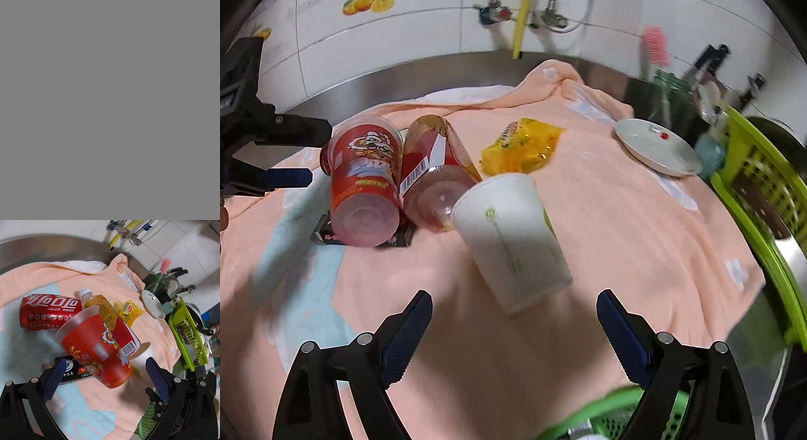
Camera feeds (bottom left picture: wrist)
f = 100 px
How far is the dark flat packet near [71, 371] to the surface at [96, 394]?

72 millimetres

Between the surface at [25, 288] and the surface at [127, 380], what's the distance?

331 millimetres

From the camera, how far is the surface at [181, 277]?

547 millimetres

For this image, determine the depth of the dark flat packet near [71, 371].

156 millimetres

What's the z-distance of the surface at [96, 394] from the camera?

177 millimetres

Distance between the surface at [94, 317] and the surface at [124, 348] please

88 millimetres

